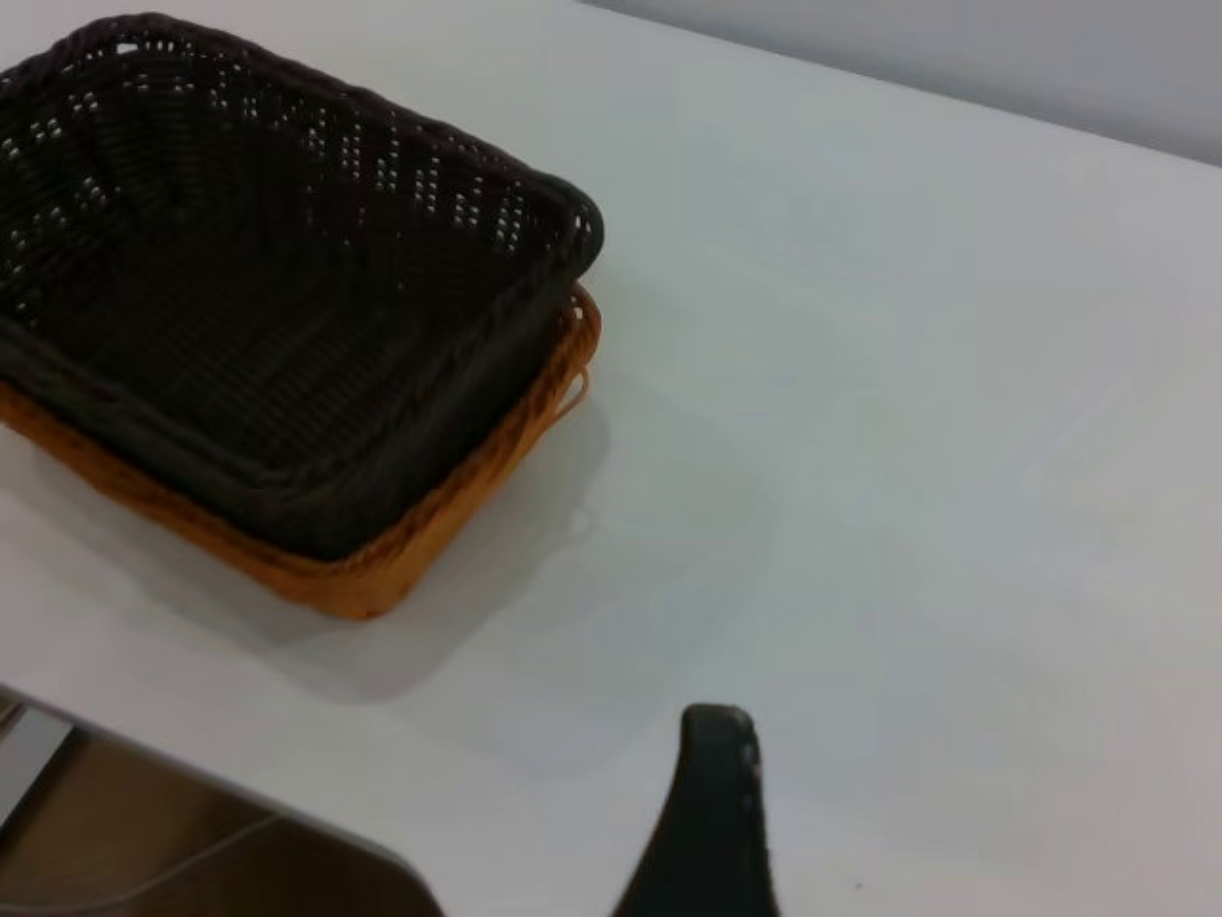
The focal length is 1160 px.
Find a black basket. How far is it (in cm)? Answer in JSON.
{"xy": [268, 308], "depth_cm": 60.4}
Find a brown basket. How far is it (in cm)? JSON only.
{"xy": [365, 572], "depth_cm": 45.2}
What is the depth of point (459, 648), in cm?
52.3
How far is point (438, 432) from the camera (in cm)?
44.3
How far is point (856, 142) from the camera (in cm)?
72.7
